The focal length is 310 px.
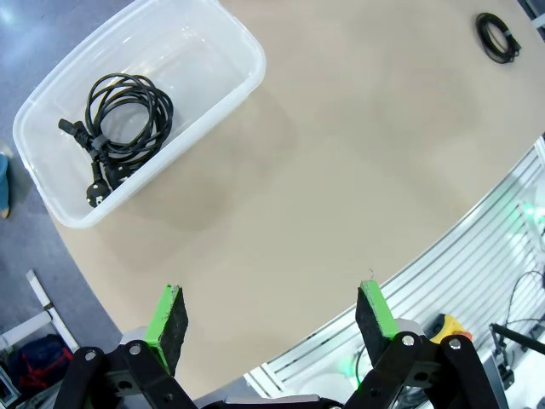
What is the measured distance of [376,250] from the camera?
0.470 meters

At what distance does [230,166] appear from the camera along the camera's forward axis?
1.479 ft

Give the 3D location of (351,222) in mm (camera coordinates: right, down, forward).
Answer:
(123, 20, 466)

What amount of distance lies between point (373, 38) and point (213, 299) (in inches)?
20.17

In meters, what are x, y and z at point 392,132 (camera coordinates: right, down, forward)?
(0.199, -0.127, 0.469)

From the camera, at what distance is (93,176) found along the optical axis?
0.420m

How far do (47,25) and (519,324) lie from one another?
2621mm

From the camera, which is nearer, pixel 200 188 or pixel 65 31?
pixel 200 188

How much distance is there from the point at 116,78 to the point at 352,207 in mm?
426

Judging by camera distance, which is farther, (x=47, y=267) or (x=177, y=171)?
(x=47, y=267)

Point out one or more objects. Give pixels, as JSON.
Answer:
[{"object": "clear rectangular plastic tub", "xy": [252, 62]}]

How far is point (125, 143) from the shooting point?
1.283 ft

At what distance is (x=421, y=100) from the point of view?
1.549 feet

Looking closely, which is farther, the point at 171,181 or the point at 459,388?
the point at 171,181

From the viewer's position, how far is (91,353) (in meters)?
0.086

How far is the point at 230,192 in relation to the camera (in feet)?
1.482

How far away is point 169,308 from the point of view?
0.119 metres

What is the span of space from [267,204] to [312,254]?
101 millimetres
